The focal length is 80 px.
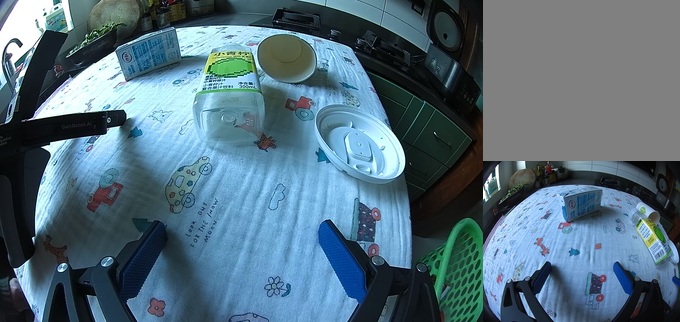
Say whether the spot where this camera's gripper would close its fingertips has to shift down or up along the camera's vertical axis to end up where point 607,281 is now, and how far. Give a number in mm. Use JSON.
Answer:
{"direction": "down", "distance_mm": 25}

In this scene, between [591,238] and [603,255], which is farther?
[591,238]

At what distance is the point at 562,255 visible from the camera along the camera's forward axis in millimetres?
123

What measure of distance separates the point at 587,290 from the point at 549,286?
55 millimetres

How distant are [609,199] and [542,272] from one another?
12.78 inches

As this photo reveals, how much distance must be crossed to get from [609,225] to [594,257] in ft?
0.292

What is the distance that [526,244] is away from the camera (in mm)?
134

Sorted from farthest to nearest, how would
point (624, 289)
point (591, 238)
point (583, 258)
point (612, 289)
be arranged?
point (591, 238), point (583, 258), point (612, 289), point (624, 289)

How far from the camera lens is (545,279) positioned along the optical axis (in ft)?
0.278

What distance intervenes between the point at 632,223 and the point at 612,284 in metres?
0.174

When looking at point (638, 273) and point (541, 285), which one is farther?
point (638, 273)

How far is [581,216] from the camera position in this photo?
185 millimetres

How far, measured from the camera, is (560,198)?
13.4 centimetres

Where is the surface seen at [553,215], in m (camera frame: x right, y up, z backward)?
(-0.080, 0.071, -0.193)

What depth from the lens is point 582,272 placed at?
10.8 cm

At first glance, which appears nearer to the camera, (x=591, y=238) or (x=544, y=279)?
(x=544, y=279)

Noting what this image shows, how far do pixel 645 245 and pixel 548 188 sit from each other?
0.610m

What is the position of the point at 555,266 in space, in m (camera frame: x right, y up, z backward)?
(-0.042, -0.040, -0.111)

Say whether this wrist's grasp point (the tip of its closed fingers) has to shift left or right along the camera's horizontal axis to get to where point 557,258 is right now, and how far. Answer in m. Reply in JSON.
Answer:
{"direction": "left", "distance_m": 0.042}

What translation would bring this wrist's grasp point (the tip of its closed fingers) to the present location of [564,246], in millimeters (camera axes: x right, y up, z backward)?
(-31, 25, -4)

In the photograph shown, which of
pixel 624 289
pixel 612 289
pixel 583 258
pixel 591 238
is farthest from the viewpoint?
pixel 591 238

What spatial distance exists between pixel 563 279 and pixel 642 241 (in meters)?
0.189

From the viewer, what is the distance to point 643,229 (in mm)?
132

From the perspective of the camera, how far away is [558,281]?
0.097m

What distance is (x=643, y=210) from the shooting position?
0.553 ft

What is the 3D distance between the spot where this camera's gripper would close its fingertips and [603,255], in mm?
37

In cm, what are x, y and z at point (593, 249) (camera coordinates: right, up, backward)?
(2.0, -1.5, -13.1)
